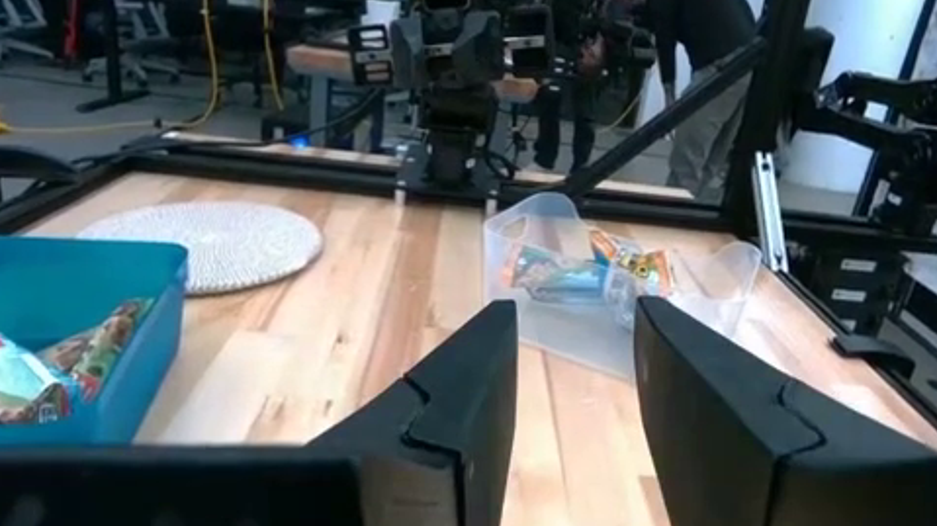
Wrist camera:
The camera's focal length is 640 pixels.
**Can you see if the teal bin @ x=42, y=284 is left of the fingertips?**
yes

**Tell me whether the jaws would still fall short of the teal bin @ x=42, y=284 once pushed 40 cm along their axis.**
no

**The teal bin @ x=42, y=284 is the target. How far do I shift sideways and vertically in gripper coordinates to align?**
left 31.2 cm; down 11.7 cm

